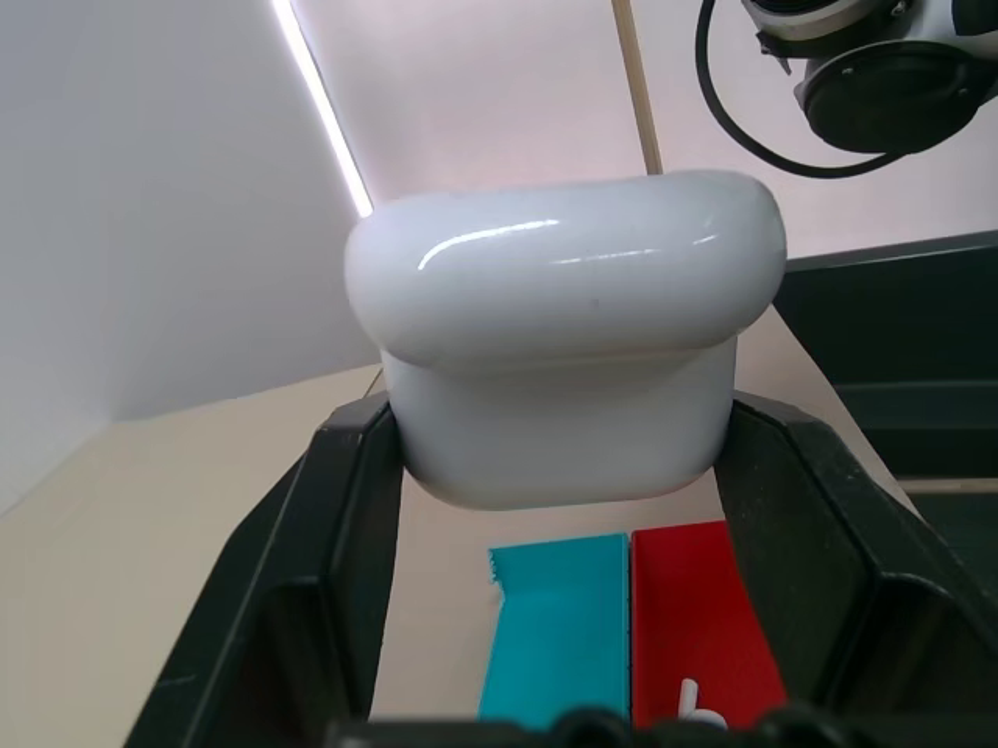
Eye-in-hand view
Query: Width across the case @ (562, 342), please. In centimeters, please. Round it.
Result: 5 cm
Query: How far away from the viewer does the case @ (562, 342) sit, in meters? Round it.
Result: 0.07 m
